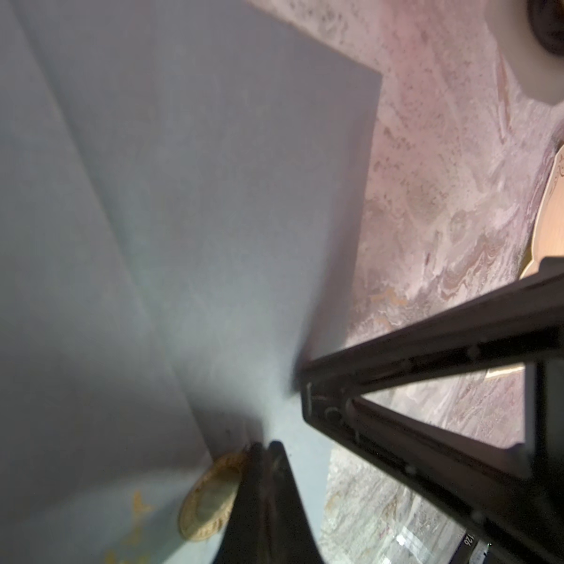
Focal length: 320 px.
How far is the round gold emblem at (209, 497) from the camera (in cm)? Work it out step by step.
Physical size ≈ 2.5 cm
Opposite edges: (194, 542), (225, 454)
Size in the image = √((225 - 194)² + (542 - 454)²) = 93 px
Depth = focal length · physical size / size in the image = 320 · 2.5 / 93 = 8.6 cm
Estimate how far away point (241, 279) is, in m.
0.08
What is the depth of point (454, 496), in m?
0.08
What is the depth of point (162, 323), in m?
0.07
